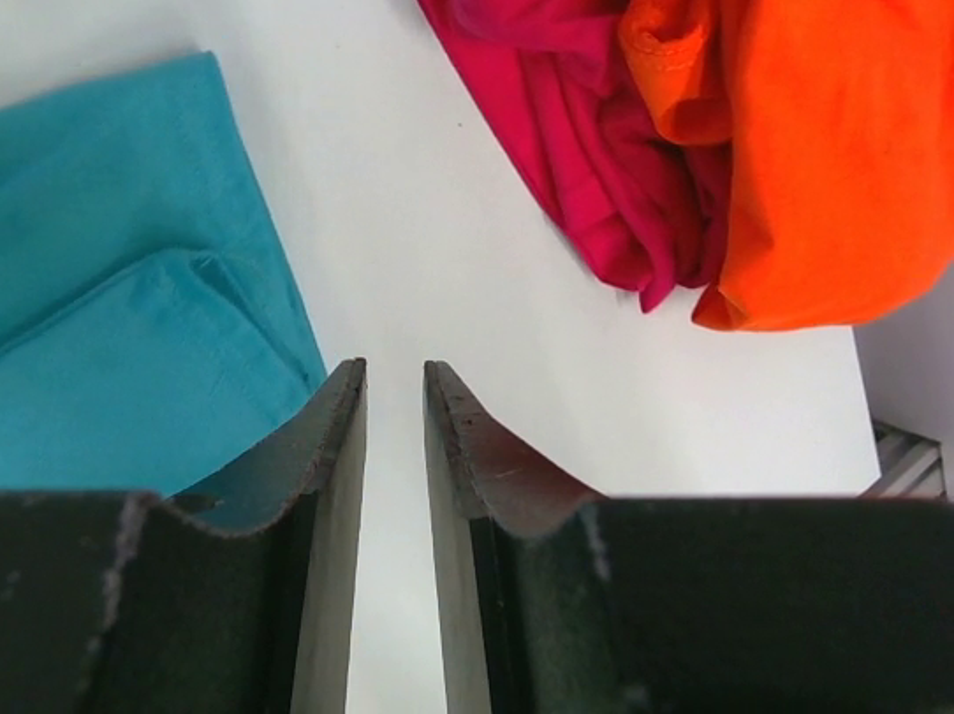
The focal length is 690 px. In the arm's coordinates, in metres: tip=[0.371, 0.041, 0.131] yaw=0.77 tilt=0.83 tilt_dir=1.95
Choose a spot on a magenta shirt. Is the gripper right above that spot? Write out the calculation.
Magenta shirt: pixel (550, 29)
Going straight down, the gripper lands at: (283, 306)
Gap right in the picture ~ 0.083 m
Gap up in the picture ~ 0.094 m
Picture right, in the arm's axes = (cos(yaw), sin(yaw)) = (cos(0.77), sin(0.77)) = (0.718, 0.696)
Picture up, in the arm's axes = (-sin(yaw), cos(yaw)) = (-0.696, 0.718)
Move = gap right * picture right + gap up * picture up = 0.083 * (0.718, 0.696) + 0.094 * (-0.696, 0.718) = (-0.006, 0.125) m
Goal = tip + move = (0.371, 0.041) + (-0.006, 0.125) = (0.365, 0.166) m
Length of the move = sqrt((-0.006)**2 + 0.125**2) = 0.125 m
Lined up (within 0.02 m)? 0.125 >= 0.02, so no
